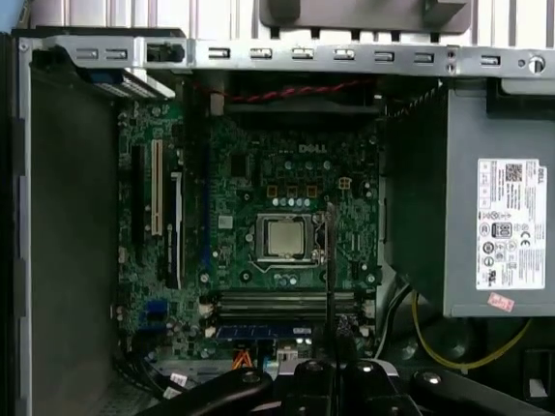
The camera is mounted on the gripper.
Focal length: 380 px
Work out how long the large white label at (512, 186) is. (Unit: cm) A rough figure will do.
8 cm

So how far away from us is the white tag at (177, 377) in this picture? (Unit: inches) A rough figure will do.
13 in

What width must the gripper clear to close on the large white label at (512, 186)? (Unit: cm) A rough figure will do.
4 cm

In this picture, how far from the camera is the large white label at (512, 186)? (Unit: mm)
226 mm

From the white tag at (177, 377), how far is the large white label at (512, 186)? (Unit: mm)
311 mm

